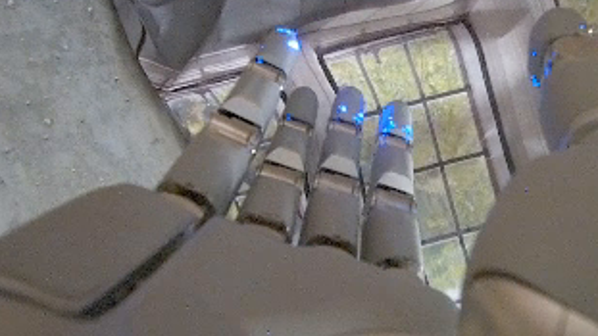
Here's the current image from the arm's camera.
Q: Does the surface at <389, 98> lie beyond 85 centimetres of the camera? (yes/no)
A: No.
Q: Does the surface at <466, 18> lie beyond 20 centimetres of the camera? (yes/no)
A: Yes.
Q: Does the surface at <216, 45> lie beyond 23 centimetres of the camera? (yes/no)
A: Yes.
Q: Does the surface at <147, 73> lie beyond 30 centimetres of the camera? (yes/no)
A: Yes.
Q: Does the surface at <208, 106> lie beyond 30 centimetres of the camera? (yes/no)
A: Yes.
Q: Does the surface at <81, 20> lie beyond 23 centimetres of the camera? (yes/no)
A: Yes.
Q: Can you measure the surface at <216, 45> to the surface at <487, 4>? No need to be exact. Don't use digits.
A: Thirty-one centimetres.
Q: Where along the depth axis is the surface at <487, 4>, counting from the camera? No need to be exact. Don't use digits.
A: Forty-four centimetres.
